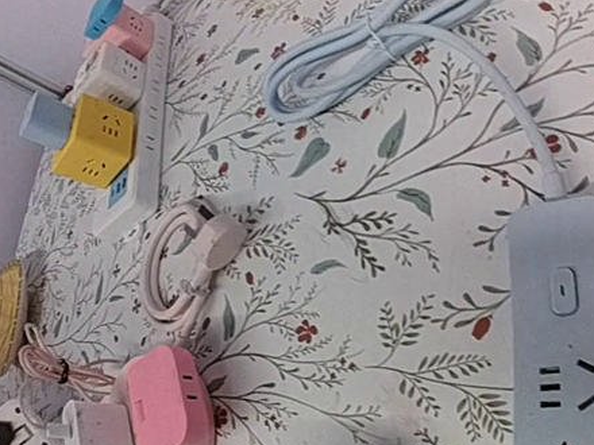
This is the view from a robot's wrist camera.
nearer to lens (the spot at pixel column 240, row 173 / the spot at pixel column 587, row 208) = spot at pixel column 587, row 208
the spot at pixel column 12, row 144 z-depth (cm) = 79.0
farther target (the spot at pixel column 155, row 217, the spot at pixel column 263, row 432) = spot at pixel column 155, row 217
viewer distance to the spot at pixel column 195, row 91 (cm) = 44.2
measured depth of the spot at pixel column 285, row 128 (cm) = 32.8
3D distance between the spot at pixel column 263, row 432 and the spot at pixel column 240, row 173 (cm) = 18.5
